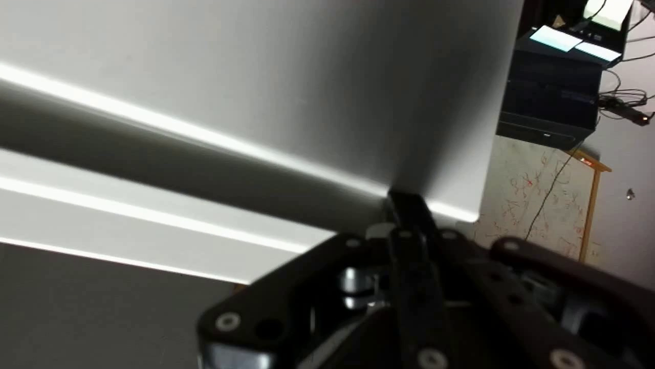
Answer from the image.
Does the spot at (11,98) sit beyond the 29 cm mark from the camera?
No
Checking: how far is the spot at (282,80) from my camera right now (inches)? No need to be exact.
6 in
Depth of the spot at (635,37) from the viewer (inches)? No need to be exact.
48 in
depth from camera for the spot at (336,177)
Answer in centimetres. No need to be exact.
16 cm
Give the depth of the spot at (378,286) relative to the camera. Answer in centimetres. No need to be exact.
12 cm
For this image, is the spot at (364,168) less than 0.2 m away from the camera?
Yes
